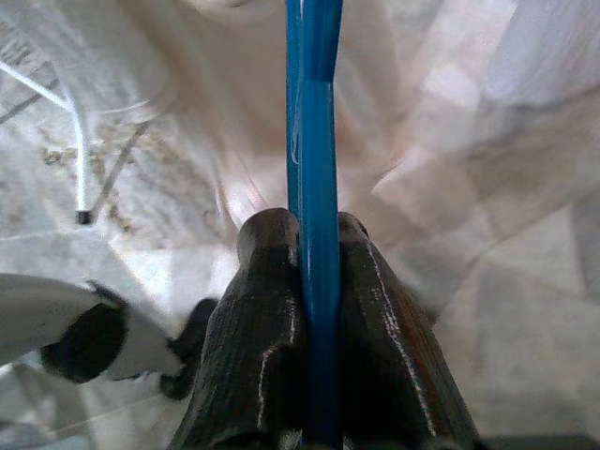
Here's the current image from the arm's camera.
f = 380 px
How far away does the surface at (98,164) sit from the point where this was shot (centimeters)?
89.0 cm.
From where this photo was taken, how far away is the surface at (7,322) (centimeters)?
30.9 cm.
Am I right that the surface at (101,265) is closer to the camera than the surface at (499,320), or not? Reply YES or NO.
NO.
What's the camera depth reading for the surface at (167,280) (centimeters)?
76.2 cm.
the depth at the surface at (410,181) (centimeters)?
75.4 cm.
Give me the range from the camera to the surface at (78,193). (Unit: centimeters)
87.2 cm.
Can you estimate how far the surface at (98,164) is from the surface at (7,322) (centimeters)?
66.6 cm.
